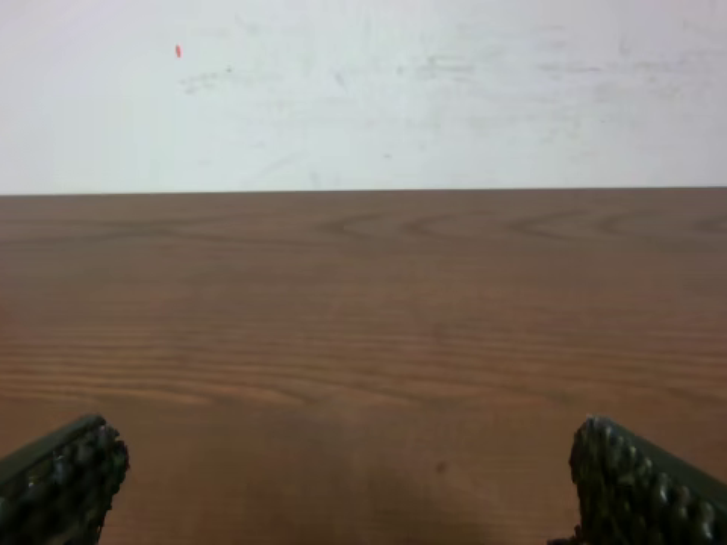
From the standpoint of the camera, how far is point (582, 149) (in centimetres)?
58.7

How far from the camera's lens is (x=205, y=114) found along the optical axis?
559 millimetres

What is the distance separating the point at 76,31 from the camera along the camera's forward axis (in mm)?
511

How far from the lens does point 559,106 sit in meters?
0.56

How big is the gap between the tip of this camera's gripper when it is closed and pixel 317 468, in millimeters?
202

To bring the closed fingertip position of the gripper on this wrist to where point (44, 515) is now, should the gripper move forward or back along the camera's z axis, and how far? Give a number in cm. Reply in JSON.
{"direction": "back", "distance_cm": 2.8}

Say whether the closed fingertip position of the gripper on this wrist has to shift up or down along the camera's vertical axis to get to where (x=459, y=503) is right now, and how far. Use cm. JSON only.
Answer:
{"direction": "down", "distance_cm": 8.9}

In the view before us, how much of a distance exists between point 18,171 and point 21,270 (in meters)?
0.20

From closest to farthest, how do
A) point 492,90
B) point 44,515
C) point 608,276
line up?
point 44,515
point 608,276
point 492,90

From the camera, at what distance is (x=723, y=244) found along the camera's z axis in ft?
1.59

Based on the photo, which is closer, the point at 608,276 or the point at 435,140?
the point at 608,276

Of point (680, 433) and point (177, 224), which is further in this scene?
point (177, 224)

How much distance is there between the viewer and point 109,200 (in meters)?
0.59

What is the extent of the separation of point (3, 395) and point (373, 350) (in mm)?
258

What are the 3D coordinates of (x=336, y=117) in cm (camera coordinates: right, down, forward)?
(-3.1, -17.8, 56.3)

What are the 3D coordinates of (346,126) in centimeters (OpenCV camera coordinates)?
(-2.1, -16.9, 57.0)

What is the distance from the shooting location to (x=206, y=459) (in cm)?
28.5

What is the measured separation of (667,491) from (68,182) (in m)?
0.69

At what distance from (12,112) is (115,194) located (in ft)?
0.46

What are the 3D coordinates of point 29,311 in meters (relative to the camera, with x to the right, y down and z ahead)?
(-0.285, 0.033, 0.408)

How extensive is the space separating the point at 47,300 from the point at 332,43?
0.38 meters

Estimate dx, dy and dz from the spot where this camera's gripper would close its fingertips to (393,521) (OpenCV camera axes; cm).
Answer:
(1.9, 9.5, 15.9)

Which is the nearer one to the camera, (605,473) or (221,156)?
(605,473)

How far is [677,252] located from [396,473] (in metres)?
0.37

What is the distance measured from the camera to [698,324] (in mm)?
384

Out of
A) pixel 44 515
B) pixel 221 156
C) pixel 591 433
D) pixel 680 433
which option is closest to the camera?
pixel 44 515

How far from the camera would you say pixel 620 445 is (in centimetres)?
7.8
